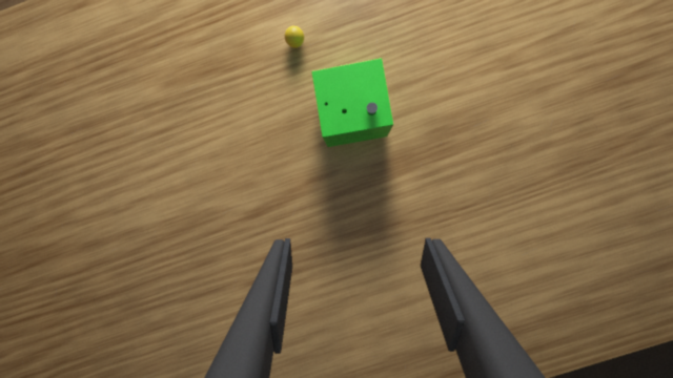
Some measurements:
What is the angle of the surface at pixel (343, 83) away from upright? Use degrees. 90
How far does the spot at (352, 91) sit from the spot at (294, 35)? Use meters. 0.128
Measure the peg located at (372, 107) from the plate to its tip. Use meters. 0.011
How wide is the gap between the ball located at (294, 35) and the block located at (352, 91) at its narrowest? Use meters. 0.064
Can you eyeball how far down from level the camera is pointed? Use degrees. 86
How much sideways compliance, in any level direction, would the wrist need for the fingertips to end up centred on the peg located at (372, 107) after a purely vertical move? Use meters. 0.122
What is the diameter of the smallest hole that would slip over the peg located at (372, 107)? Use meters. 0.012
